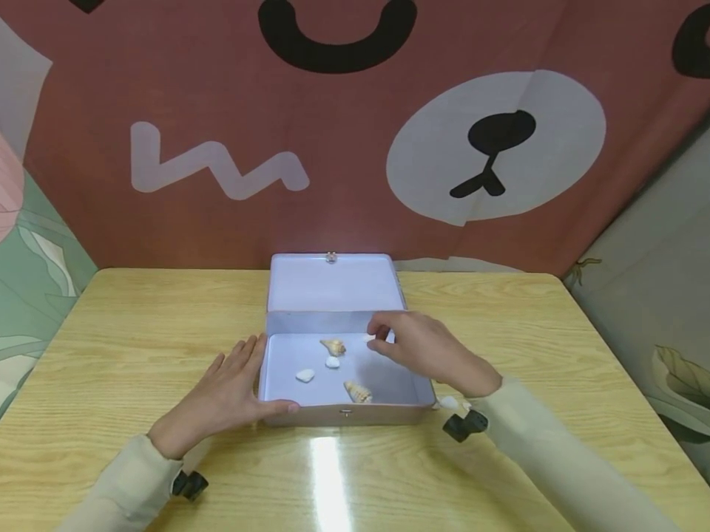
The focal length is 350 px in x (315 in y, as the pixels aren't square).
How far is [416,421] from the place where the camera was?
52.3cm

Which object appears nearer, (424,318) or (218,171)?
(424,318)

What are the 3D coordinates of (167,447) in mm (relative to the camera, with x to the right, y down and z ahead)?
(-197, 214, 349)

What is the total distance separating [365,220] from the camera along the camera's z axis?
659 millimetres

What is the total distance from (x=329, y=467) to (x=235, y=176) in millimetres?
501

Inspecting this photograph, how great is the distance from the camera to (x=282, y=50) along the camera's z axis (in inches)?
16.62

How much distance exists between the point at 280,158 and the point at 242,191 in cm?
9.4

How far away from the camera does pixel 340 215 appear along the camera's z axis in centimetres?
64.8

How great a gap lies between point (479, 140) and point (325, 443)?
550 mm

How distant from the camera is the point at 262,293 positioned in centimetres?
70.3

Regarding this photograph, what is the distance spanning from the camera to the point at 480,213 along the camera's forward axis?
664 millimetres

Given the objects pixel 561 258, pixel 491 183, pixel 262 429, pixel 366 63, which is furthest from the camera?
pixel 561 258

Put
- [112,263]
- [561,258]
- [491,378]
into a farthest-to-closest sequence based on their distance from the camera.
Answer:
[561,258] > [112,263] > [491,378]

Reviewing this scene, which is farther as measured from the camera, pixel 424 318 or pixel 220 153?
pixel 220 153

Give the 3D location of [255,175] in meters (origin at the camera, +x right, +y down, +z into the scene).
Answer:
(-0.161, -0.165, 0.555)

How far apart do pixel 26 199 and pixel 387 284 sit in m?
0.623

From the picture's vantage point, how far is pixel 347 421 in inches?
19.29

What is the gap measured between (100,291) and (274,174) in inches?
18.02

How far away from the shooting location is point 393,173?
1.932ft

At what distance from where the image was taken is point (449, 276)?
772 mm

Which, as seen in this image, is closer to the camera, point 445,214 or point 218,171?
point 218,171

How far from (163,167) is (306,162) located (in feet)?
0.745

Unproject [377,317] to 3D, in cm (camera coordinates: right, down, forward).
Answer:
(3.0, 7.8, 48.8)
